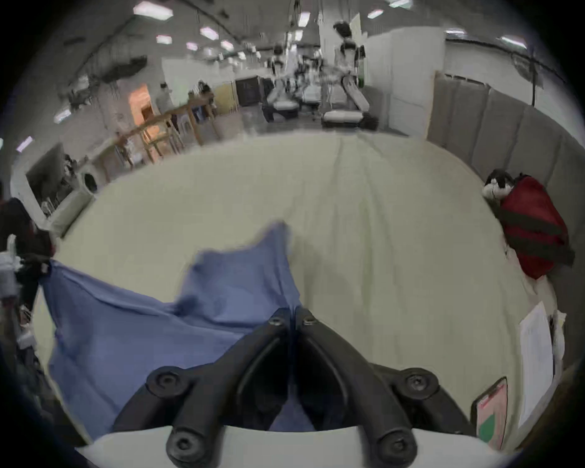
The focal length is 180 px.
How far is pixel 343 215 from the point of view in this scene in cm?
28.8

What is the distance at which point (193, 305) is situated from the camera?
0.566 ft

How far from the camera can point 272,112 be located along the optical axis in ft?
9.220

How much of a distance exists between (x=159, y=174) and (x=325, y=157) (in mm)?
663

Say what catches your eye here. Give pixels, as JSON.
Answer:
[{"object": "white paper sheet", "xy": [536, 357]}, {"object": "red-and-black bag", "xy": [532, 227]}, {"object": "pink-and-green card", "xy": [492, 413]}, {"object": "grey padded partition", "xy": [512, 131]}]

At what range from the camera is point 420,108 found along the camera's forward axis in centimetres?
153.6

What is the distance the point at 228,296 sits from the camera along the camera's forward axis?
178mm

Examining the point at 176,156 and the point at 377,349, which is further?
the point at 176,156

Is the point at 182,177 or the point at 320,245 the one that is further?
the point at 182,177

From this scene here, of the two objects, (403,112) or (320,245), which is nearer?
(320,245)

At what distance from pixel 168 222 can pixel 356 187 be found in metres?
0.414

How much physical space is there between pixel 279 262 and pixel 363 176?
29.0cm

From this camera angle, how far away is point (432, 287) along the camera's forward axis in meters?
0.180

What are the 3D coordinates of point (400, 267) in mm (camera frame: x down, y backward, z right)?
(45, -209, 146)

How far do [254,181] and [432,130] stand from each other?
2.814ft

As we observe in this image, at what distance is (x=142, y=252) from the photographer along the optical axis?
0.273m

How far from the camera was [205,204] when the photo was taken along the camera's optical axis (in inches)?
14.02

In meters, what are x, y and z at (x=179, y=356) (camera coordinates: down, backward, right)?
(0.132, -0.137, -0.123)
